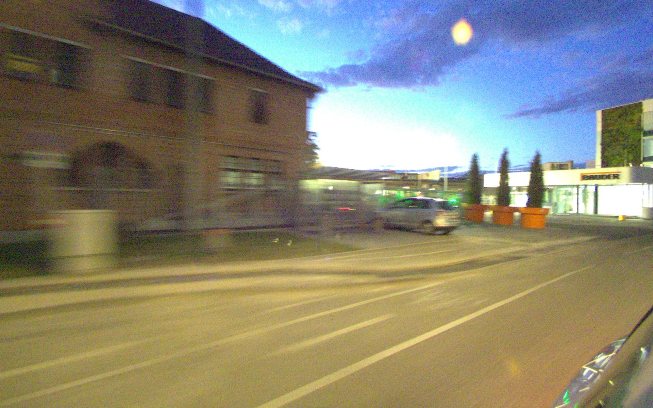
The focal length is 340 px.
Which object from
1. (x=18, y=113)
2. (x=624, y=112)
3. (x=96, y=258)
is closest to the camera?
(x=96, y=258)

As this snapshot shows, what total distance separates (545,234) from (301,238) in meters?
12.0

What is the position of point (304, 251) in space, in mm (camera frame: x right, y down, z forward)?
(-472, 1358, 9264)

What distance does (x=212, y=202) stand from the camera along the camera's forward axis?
12.8 m

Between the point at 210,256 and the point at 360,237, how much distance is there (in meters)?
6.05

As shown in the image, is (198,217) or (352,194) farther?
(352,194)

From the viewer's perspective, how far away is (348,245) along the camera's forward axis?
35.3ft

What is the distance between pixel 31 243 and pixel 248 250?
254 inches

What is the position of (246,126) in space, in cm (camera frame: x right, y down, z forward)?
(-335, -311, 1494)

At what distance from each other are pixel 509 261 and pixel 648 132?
55941 mm

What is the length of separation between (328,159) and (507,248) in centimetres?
1772

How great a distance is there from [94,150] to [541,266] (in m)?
13.8

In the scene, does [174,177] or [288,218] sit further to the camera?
[288,218]

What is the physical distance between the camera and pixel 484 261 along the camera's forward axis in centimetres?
888

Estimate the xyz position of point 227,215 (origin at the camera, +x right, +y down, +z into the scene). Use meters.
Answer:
(-4.03, 0.61, 14.32)

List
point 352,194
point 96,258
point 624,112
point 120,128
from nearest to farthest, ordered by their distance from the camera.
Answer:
point 96,258, point 120,128, point 352,194, point 624,112

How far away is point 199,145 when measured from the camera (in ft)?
44.7

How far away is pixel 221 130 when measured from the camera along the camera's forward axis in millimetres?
14182

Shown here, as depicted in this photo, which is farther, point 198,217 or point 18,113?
point 198,217

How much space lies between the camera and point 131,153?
12.1 meters

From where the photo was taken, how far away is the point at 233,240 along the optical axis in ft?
35.0

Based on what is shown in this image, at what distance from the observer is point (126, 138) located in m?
11.9

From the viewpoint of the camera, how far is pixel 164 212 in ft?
41.7
